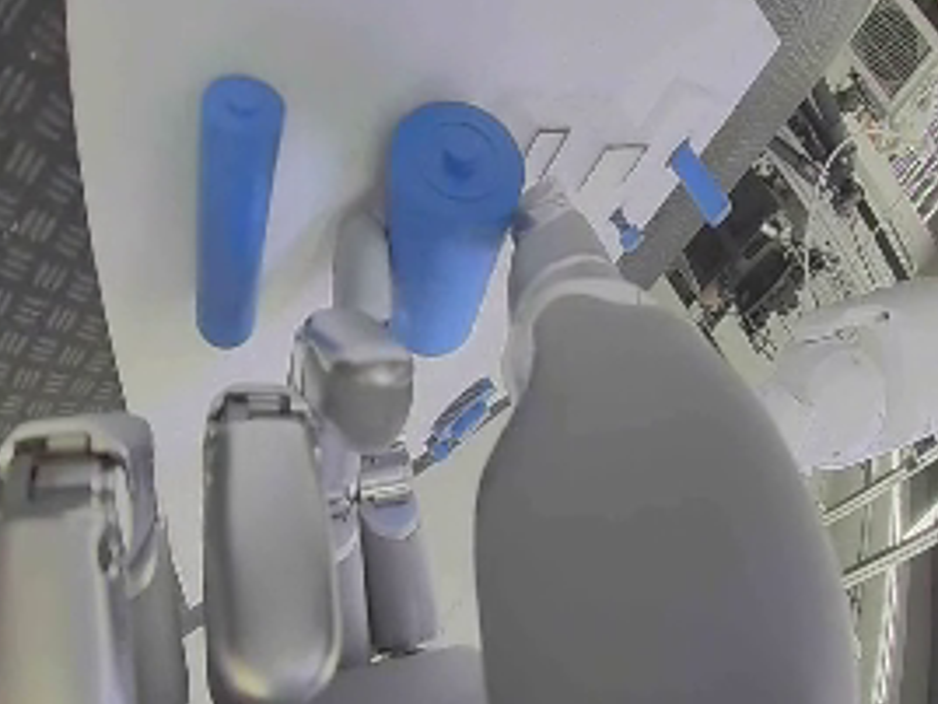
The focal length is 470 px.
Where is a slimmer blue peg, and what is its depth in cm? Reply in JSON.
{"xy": [239, 204], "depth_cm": 7.4}
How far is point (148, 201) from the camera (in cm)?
8.1
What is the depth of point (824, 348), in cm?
31.0
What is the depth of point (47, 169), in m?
0.06
